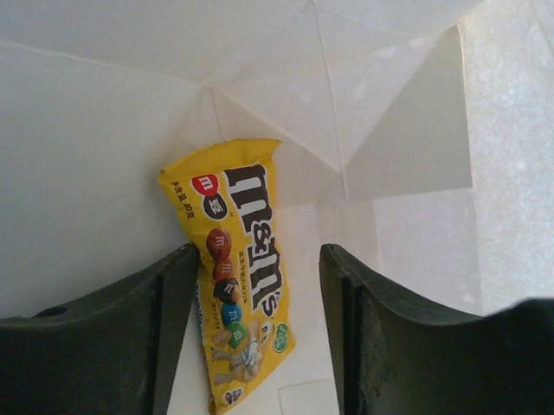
Q: Sideways move to line up with the yellow candy packet near x=239, y=285, please.
A: Left by 0.9 centimetres.
